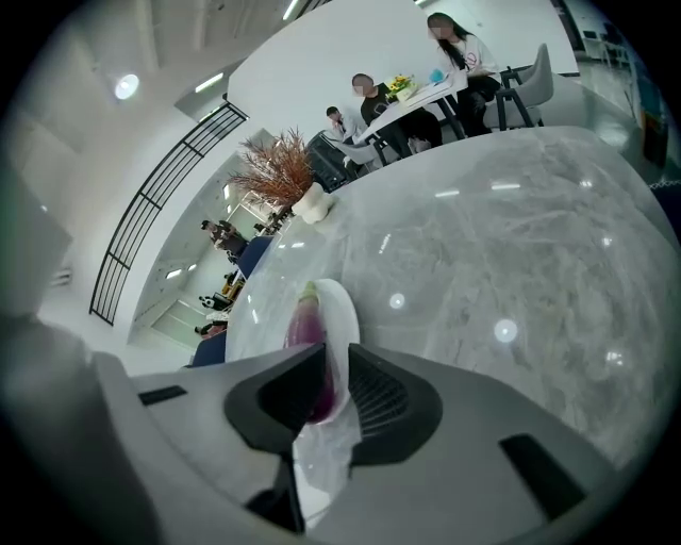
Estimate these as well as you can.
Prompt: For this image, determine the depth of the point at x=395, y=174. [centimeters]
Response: Roughly 28.4 centimeters from the viewpoint.

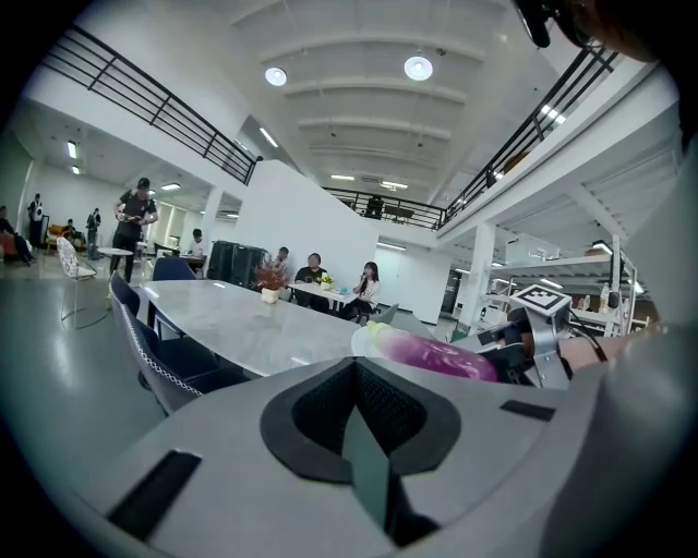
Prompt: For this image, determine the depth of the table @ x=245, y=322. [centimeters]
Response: Roughly 60.7 centimeters from the viewpoint.

